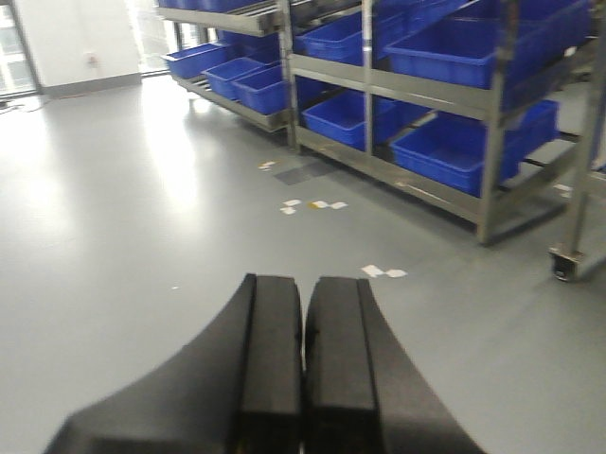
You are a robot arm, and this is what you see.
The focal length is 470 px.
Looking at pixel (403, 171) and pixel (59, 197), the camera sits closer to pixel (403, 171).
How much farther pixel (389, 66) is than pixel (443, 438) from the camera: 199 cm.
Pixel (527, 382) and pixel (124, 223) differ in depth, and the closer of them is pixel (527, 382).
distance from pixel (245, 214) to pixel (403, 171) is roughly 73 cm
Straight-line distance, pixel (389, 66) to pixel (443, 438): 212 cm.
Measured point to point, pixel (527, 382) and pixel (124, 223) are 170 cm apart.
